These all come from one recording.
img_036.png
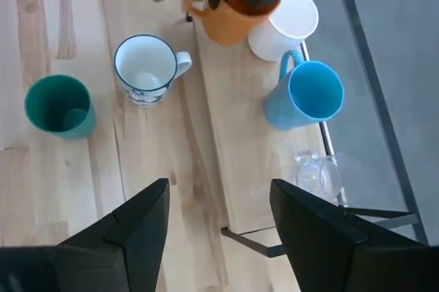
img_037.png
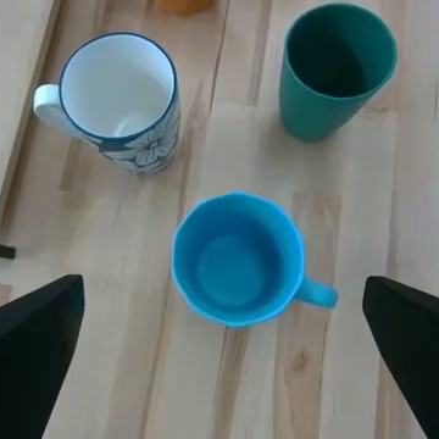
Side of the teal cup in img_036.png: left.
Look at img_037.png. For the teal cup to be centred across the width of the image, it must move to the left.
